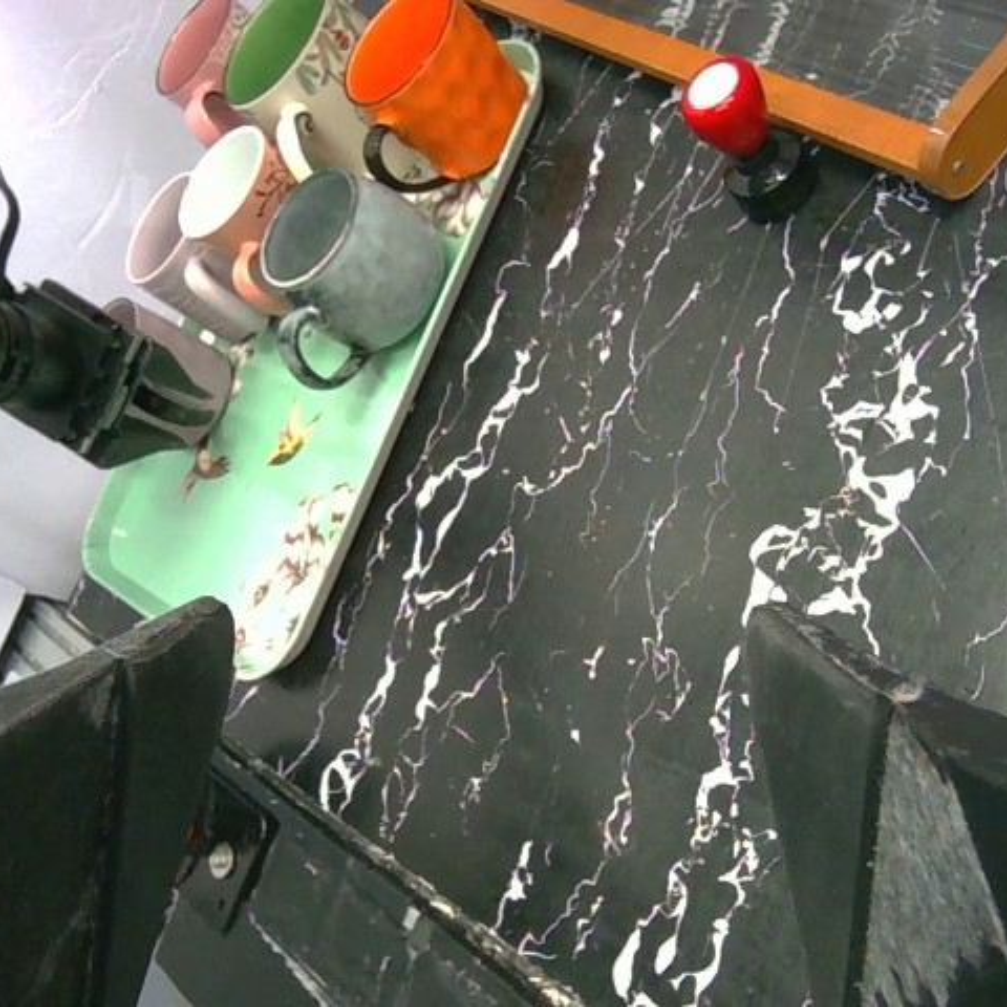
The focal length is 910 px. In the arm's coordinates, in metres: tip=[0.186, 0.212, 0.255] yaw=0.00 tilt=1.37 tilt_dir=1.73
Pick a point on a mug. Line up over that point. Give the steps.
Mug: pixel (349, 250)
Spot straight below the gripper: (917, 788)
Gap right in the image ≈ -0.223 m
Gap up in the image ≈ 0.299 m
Image right, in the arm's axes = (cos(yaw), sin(yaw)) = (cos(0.00), sin(0.00)) = (1.000, 0.000)
Image up, in the arm's axes = (-sin(yaw), cos(yaw)) = (0.000, 1.000)
Move = gap right × image right + gap up × image up = -0.223 × (1.000, 0.000) + 0.299 × (0.000, 1.000) = (-0.223, 0.299) m
Goal = tip + move = (0.186, 0.212) + (-0.223, 0.299) = (-0.037, 0.511) m
Distance to move = √((-0.223)² + 0.299²) = 0.373 m
Lined up already (within 0.02 m)? 0.373 ≥ 0.02, so no
